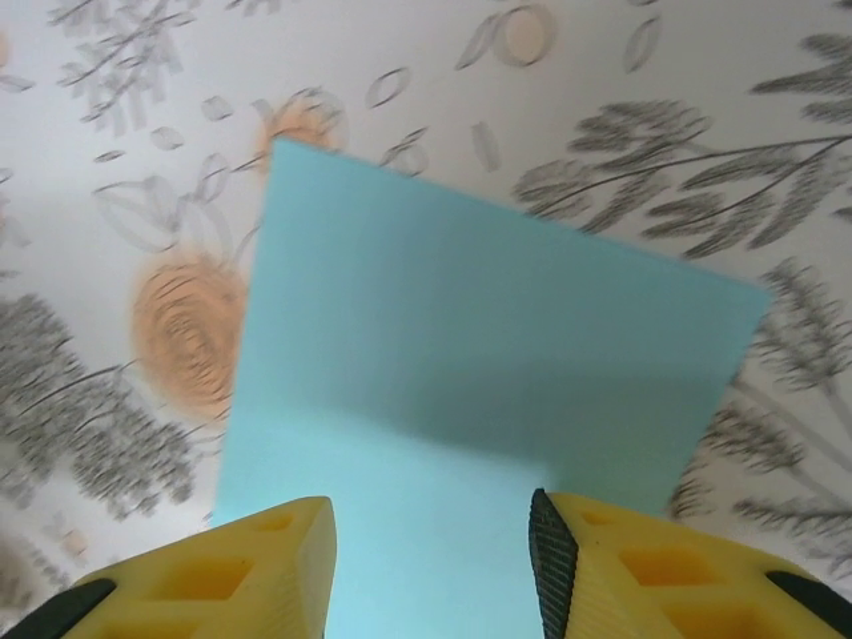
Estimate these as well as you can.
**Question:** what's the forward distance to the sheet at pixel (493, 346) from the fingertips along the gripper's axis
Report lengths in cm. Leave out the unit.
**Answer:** 1.9

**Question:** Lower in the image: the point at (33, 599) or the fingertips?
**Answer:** the point at (33, 599)

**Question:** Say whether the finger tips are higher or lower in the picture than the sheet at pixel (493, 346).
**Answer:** lower

